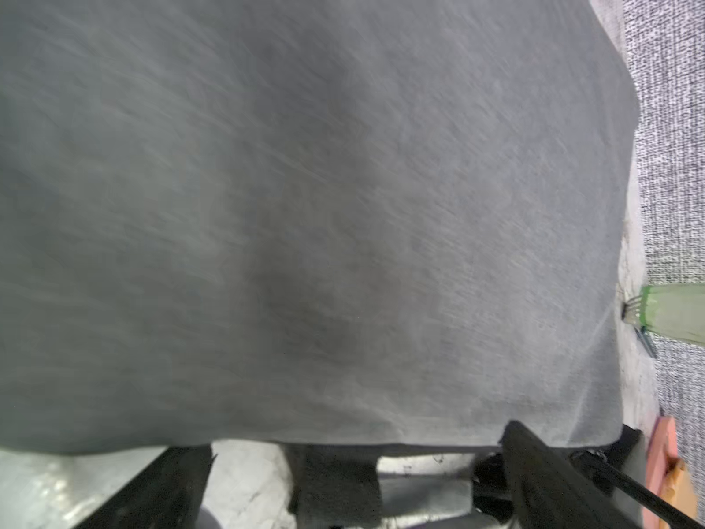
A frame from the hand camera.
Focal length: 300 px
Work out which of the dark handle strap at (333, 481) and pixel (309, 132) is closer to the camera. pixel (309, 132)
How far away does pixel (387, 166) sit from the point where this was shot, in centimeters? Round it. approx. 12 centimeters
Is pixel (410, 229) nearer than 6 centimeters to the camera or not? no
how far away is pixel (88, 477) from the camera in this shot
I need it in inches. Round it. approx. 4 inches
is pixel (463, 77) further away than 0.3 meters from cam no
